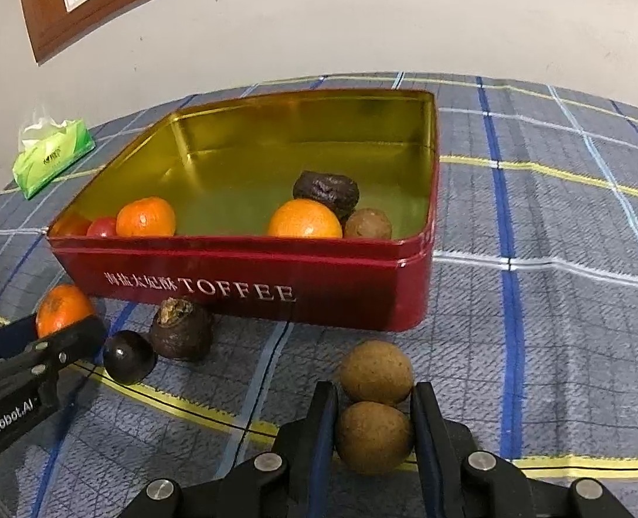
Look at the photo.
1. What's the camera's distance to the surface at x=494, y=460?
Approx. 6.6 centimeters
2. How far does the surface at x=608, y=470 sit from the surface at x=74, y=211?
Approx. 33.2 centimeters
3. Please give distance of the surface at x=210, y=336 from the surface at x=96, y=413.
Approx. 7.8 centimeters
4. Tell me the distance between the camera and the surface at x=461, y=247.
Approx. 18.6 centimeters
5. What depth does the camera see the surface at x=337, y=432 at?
Approx. 10.1 centimeters
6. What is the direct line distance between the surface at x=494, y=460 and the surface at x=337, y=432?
Approx. 5.0 centimeters
